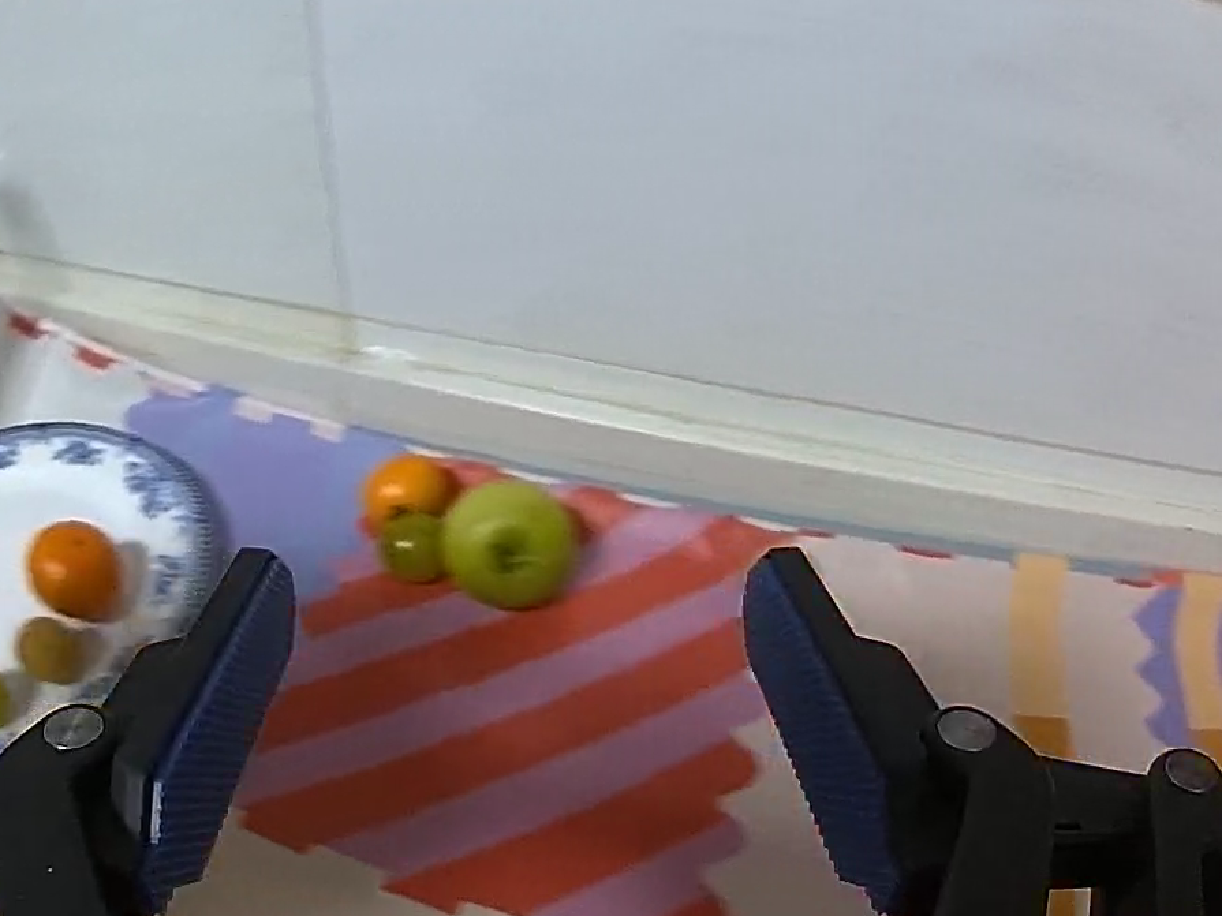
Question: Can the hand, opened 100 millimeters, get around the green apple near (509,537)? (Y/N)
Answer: Y

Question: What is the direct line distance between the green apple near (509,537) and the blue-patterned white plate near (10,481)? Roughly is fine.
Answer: about 262 millimeters

